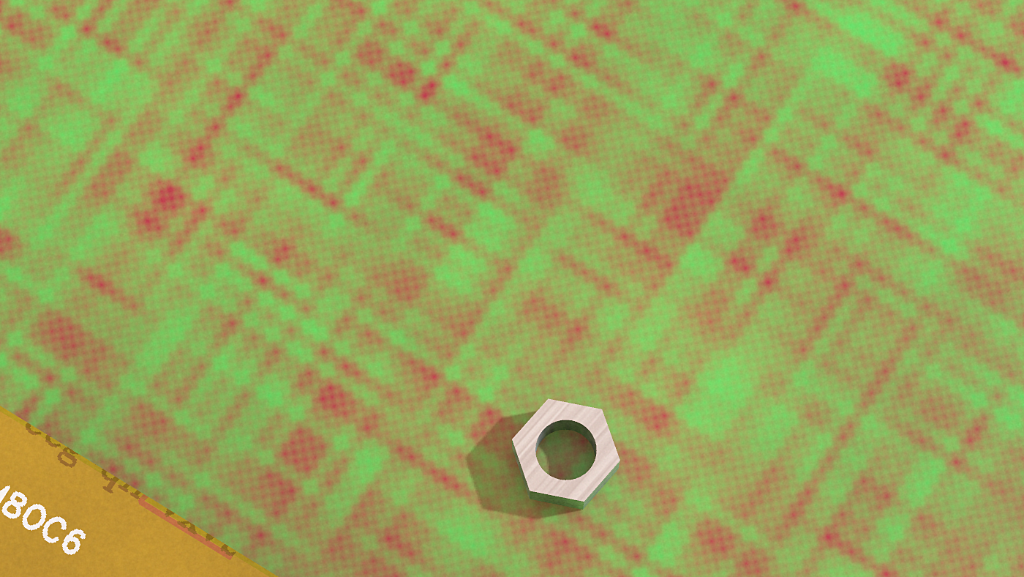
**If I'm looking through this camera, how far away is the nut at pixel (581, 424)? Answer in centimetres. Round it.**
Roughly 42 cm from the viewpoint.

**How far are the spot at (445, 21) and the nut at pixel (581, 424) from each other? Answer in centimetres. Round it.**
The distance is about 8 cm.

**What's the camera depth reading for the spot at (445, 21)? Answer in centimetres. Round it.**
45 cm from the camera.

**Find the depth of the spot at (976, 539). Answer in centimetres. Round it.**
It's roughly 43 cm from the lens.

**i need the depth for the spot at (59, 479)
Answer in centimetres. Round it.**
That's 39 cm.

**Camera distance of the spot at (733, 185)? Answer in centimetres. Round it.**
The spot at (733, 185) sits about 44 cm away.

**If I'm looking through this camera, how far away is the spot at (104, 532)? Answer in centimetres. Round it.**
Maybe 39 cm.

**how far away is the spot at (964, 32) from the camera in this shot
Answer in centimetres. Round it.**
45 cm.

